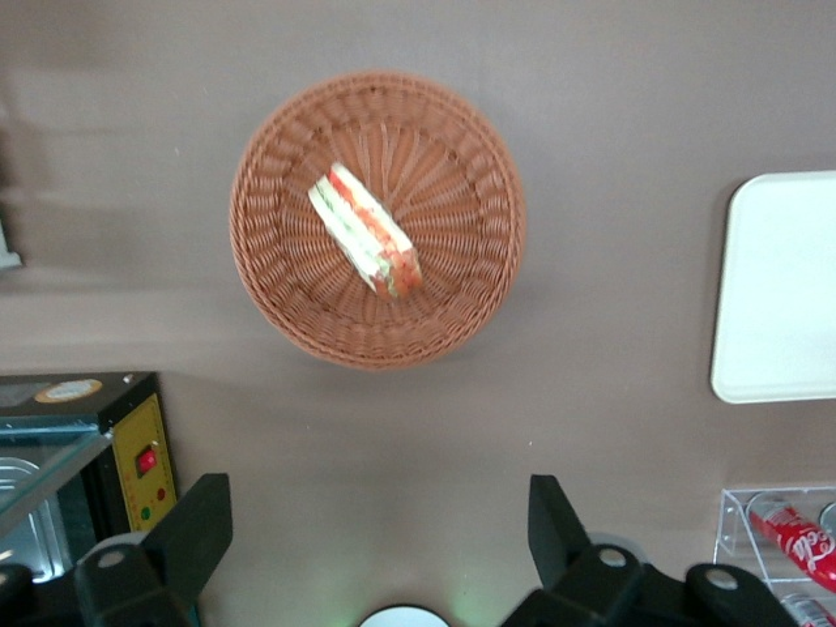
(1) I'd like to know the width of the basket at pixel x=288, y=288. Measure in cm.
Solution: 29.0 centimeters.
